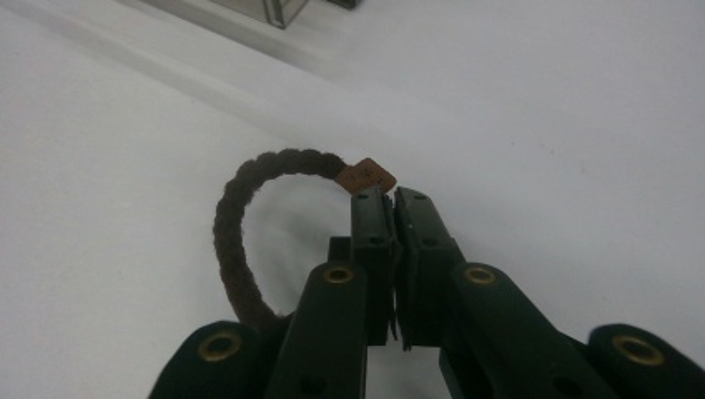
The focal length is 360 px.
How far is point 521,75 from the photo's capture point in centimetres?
18.4

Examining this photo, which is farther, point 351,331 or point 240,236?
point 240,236

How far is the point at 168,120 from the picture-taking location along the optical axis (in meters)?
0.162

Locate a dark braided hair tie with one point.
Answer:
[250,241]

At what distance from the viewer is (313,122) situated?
0.165 m

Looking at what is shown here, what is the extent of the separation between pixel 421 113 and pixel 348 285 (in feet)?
0.396

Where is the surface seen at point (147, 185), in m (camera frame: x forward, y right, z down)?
(0.148, -0.084, -0.006)

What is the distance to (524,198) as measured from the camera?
0.502ft

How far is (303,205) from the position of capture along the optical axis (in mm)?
147

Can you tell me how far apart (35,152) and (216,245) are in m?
0.123

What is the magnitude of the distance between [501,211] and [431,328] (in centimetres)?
8.7

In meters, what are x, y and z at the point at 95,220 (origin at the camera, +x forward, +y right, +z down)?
(0.140, -0.100, 0.008)

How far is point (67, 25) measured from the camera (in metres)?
0.184

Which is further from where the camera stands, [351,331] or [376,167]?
[376,167]

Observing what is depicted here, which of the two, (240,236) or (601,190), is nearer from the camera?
(240,236)

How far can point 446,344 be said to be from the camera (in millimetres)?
76

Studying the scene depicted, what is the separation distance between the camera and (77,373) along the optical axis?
118 millimetres

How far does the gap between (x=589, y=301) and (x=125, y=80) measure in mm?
222
